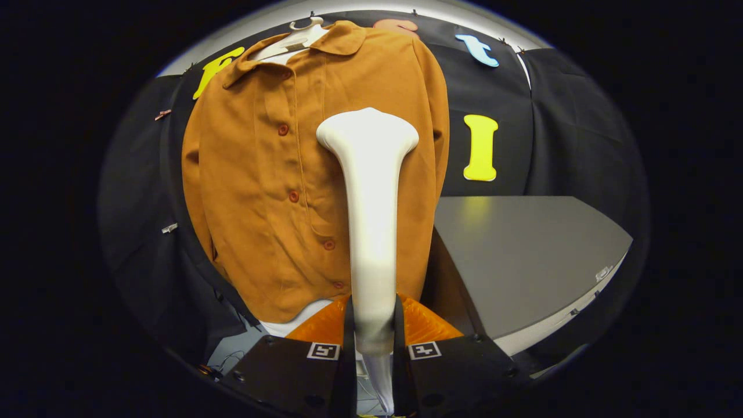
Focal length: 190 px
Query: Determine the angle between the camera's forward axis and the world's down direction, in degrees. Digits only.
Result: 65
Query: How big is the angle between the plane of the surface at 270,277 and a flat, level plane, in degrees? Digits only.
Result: 78
